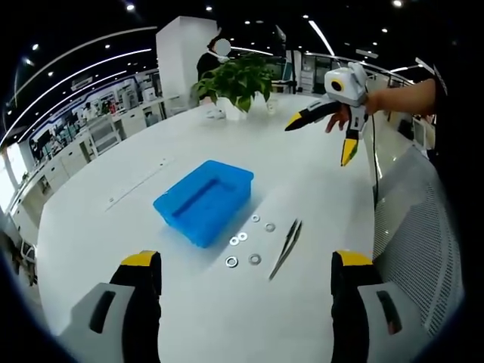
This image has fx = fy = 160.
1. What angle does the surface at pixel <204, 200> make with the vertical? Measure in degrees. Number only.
89
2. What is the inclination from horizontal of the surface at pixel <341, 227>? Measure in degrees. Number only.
0
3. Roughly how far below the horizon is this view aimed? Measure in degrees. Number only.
39
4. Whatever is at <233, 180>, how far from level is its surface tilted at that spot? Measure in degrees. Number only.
84
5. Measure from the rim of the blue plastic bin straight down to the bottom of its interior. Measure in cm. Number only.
4.9
